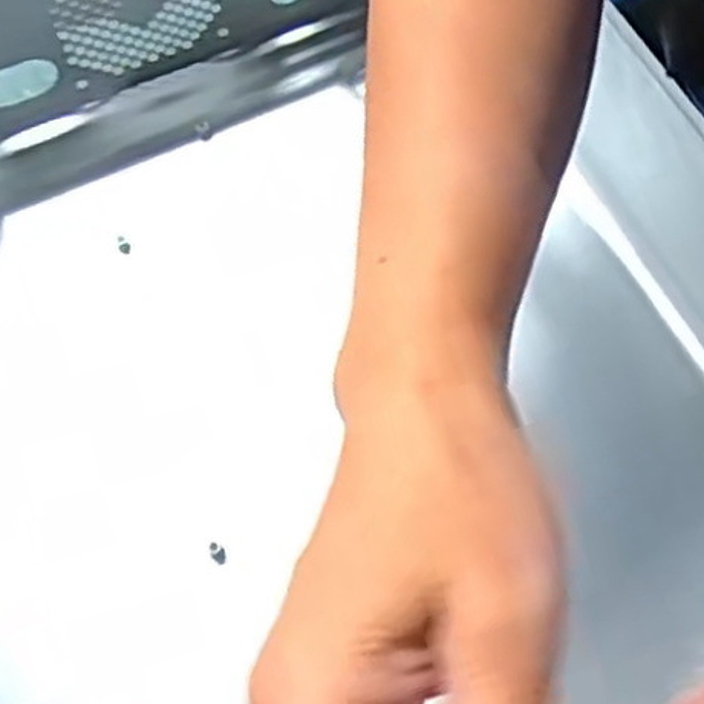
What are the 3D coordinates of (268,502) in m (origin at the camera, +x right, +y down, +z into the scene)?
(-0.033, 0.059, 0.449)

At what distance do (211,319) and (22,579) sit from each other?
0.127 m

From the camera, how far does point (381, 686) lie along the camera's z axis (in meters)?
0.199

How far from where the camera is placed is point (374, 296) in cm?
25.2

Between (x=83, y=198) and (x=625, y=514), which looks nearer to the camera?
(x=625, y=514)

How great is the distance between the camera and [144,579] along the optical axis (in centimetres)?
42.9

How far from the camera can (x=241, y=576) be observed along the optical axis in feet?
1.421

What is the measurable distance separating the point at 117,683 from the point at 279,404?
12.1cm

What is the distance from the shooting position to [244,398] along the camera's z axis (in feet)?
1.525

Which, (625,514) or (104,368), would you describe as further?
(104,368)

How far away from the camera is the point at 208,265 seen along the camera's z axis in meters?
0.481

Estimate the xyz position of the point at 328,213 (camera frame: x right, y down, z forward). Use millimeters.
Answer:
(-11, -64, 485)

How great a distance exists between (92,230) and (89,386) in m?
0.071

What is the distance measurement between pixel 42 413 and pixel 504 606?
29.7 centimetres

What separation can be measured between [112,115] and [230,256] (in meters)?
0.094

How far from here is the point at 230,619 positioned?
1.397 feet

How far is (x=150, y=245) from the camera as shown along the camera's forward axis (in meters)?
0.478

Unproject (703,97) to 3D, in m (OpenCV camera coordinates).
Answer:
(0.119, -0.086, 0.346)

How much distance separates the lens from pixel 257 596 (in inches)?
16.93

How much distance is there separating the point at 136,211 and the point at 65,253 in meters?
0.036
